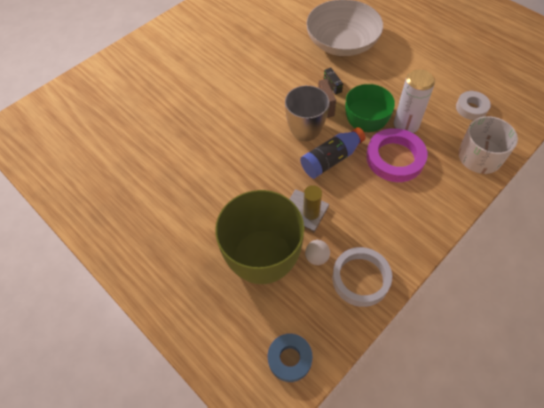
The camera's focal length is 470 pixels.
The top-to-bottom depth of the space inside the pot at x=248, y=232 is 4 in.
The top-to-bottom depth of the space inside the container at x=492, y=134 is 2 in.
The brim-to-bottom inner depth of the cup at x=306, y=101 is 3 in.
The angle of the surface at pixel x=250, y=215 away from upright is 10 deg.
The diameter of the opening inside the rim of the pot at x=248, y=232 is 5 in.
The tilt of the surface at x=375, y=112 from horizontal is 0 deg.
